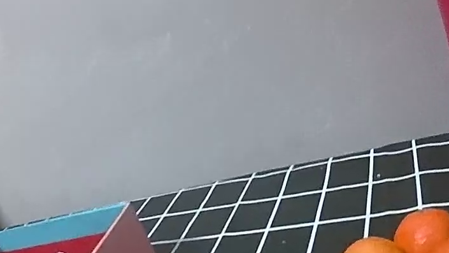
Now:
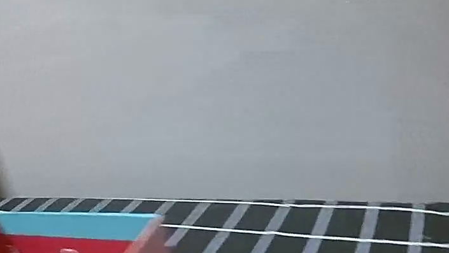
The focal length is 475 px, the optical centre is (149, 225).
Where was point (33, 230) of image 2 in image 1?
[27, 243]
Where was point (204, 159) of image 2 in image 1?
[173, 154]
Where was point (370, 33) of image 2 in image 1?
[293, 5]
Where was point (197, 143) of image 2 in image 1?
[164, 142]
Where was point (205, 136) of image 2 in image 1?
[170, 134]
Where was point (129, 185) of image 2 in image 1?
[112, 195]
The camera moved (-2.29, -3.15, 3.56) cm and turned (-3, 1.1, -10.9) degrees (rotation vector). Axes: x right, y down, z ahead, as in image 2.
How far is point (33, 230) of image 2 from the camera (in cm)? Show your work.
Match in image 1: (27, 243)
Lens distortion: small
Corrected for the turn = (27, 243) rotated by (3, -1.1, 10.9) degrees = (18, 194)
Parallax in y = 194 − 230 = -36 px
Pixels from centre = 194 − 225 = -31 px
Depth = (focal length × move down − pixels from centre × move ahead) ÷ parallax = (475 × (-3.15) − (-31) × 3.56) ÷ (-36) = (-1496.25 − (-110.36)) ÷ (-36) = -1385.89 ÷ (-36) = 38.5 cm
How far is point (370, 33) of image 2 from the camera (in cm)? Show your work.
Match in image 1: (293, 5)
Lens distortion: too large to triangulate
Estimated depth ≈ 33.7 cm
